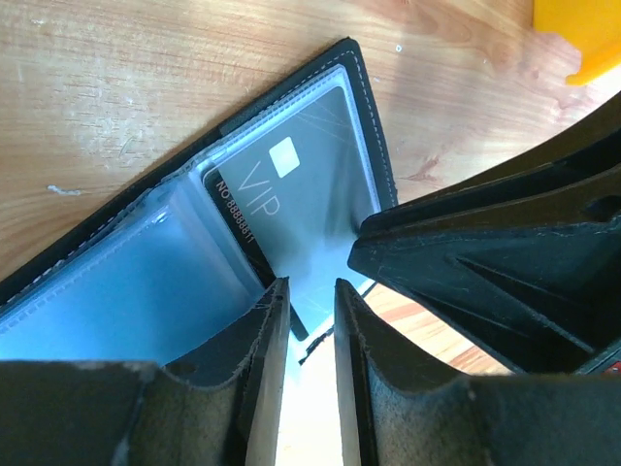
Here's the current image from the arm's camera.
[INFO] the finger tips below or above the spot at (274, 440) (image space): above
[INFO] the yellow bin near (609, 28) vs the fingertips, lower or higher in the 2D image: higher
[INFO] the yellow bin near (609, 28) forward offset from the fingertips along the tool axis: 4.7 inches
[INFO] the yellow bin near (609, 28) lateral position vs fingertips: 5.5 inches right
